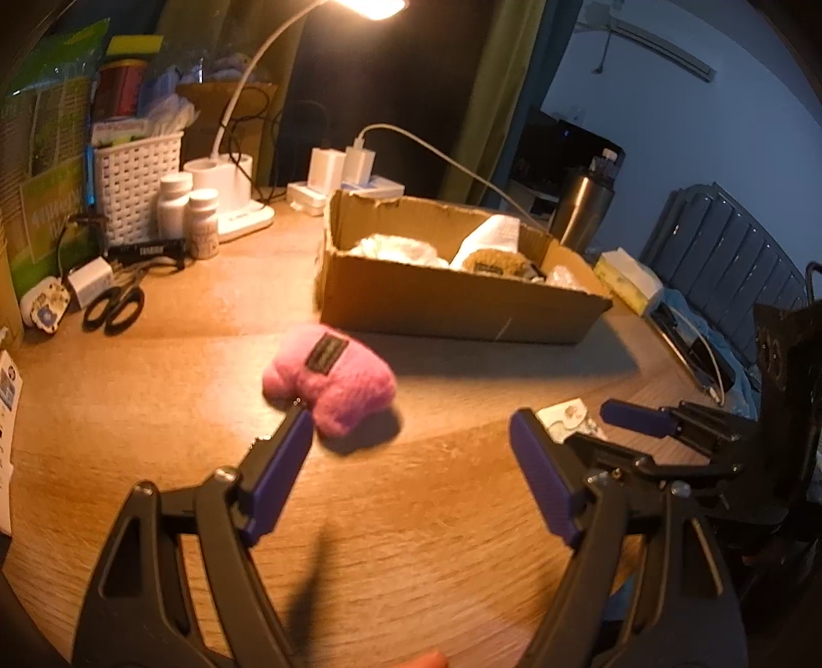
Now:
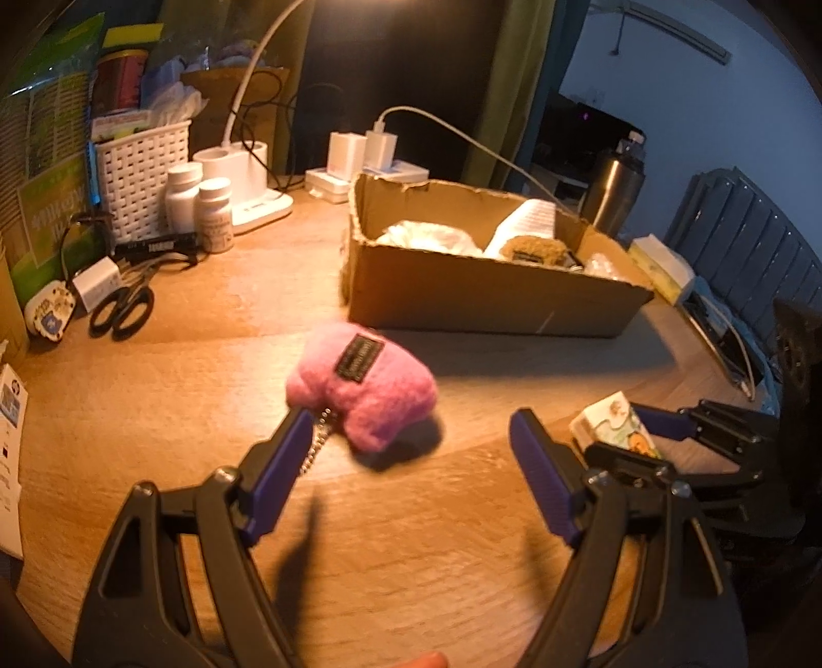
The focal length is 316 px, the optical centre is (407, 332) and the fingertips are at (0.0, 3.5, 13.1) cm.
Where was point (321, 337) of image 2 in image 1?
[295, 336]
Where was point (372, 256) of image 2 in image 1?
[341, 266]
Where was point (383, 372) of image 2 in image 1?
[347, 366]
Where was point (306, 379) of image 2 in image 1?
[280, 372]
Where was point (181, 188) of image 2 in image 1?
[172, 197]
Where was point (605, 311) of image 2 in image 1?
[564, 320]
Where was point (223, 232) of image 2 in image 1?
[209, 240]
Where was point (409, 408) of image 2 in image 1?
[369, 398]
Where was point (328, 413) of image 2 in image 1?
[299, 402]
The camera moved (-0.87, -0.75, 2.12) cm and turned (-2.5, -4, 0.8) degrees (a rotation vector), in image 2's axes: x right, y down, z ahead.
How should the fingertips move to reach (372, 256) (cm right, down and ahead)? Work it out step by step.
Same point in image 1: (341, 266)
Lens distortion: too large to triangulate
Depth ≈ 16.1 cm
Right of the camera = (x − centre x) × depth / focal length = (372 − 407) × 16.1 / 316 = -1.8 cm
Down from the camera = (y − centre y) × depth / focal length = (256 − 332) × 16.1 / 316 = -3.9 cm
Offset = (right, down, depth) − fingertips = (-1.8, -3.9, 16.1) − (0.0, 3.5, 13.1) = (-1.8, -7.4, 3.0) cm
Would closing now pinch that exact spot? no
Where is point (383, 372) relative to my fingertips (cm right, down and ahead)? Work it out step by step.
Same point in image 1: (347, 366)
Lens distortion: small
Without the rotation = (347, 366) rotated by (2.5, 4, -0.8) degrees = (370, 352)
Parallax in y = 352 − 372 = -20 px
Pixels from centre = 352 − 332 = 20 px
Depth = (focal length × move down − pixels from centre × move ahead) / parallax = (316 × (-0.75) − 20 × 2.12) / (-20) = (-237 − 42.4) / (-20) = -279.4 / (-20) = 14.0 cm
Right of the camera = (x − centre x) × depth / focal length = (383 − 407) × 14.0 / 316 = -1.1 cm
Down from the camera = (y − centre y) × depth / focal length = (372 − 332) × 14.0 / 316 = 1.8 cm
Offset = (right, down, depth) − fingertips = (-1.1, 1.8, 14.0) − (0.0, 3.5, 13.1) = (-1.1, -1.7, 0.9) cm
Would closing now pinch that exact spot? maybe
